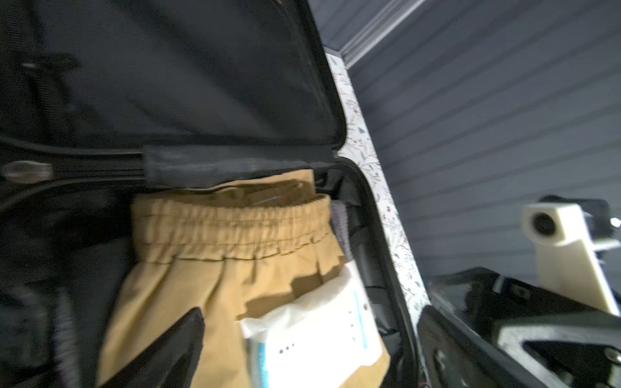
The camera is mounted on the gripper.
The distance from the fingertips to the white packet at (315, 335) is 4.9 in.
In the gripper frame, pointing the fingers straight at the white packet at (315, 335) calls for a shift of 0.2 in to the right and 4.2 in down.
